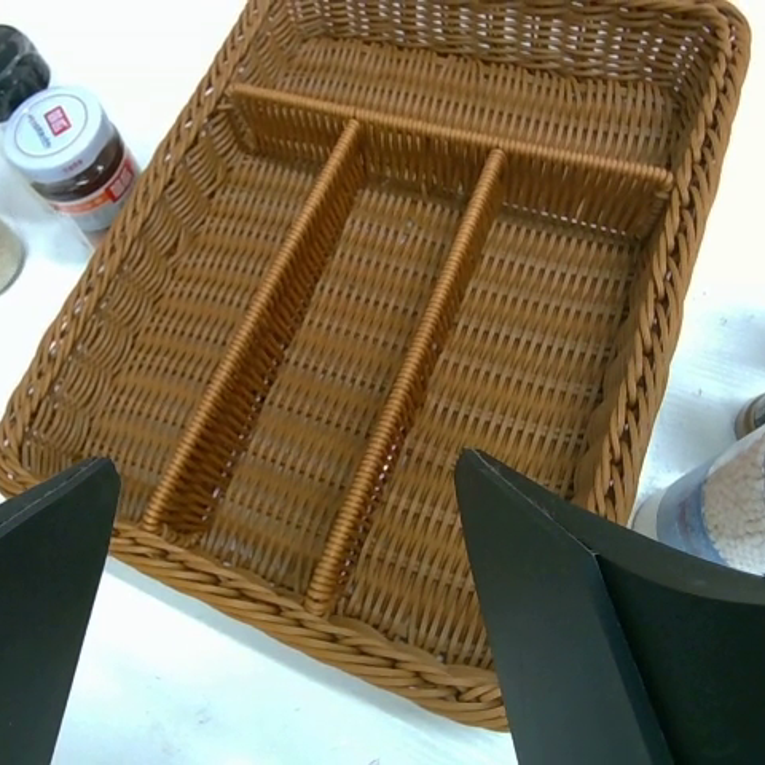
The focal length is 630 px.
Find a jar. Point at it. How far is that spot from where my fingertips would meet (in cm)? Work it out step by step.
Where the fingertips would meet: pixel (284, 469), depth ≈ 14.9 cm
Jar: pixel (64, 144), depth ≈ 34.2 cm
Forward = object depth - fingertip depth = 34.2 - 14.9 = 19.3 cm
Right of the fingertips ≈ -12.8 cm
Down from the fingertips ≈ -15.3 cm
Total distance = sqrt(forward^2 + right^2 + down^2) = sqrt(19.3^2 + (-12.8)^2 + (-15.3)^2) = 27.8 cm
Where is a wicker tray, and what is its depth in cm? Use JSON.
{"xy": [404, 246], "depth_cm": 37.7}
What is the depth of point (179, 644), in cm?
32.7
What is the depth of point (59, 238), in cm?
44.2
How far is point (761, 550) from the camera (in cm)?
19.0
